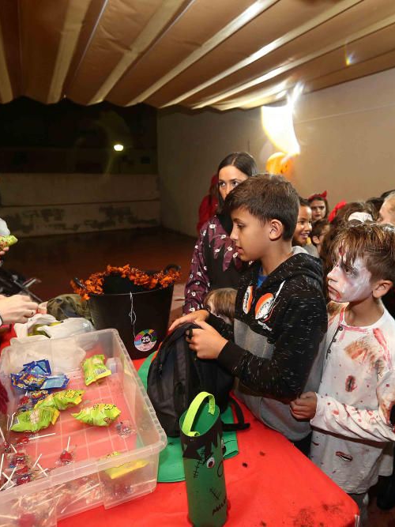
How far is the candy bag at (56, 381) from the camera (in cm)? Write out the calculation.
Opposite edges: (43, 382), (68, 381)
Actual size ~ 10.1 cm
Size in pixels = sqrt((68 - 43)**2 + (382 - 381)**2) = 25 px
Focal length ~ 350 px
Depth = focal length * actual size / size in pixels = 350 * 10.1 / 25 = 141.4 cm
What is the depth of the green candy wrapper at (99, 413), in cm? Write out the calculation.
Opposite edges: (72, 414), (120, 414)
Actual size ~ 15.9 cm
Size in pixels = 120 - 72 = 48 px
Depth = focal length * actual size / size in pixels = 350 * 15.9 / 48 = 115.9 cm
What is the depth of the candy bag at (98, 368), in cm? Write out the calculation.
Opposite edges: (83, 382), (110, 369)
Actual size ~ 12.1 cm
Size in pixels = sqrt((110 - 83)**2 + (382 - 369)**2) = 30 px
Depth = focal length * actual size / size in pixels = 350 * 12.1 / 30 = 141.2 cm
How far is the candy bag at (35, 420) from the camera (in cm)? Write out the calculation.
Opposite edges: (10, 427), (59, 414)
Actual size ~ 17.0 cm
Size in pixels = sqrt((59 - 10)**2 + (427 - 414)**2) = 51 px
Depth = focal length * actual size / size in pixels = 350 * 17.0 / 51 = 116.7 cm
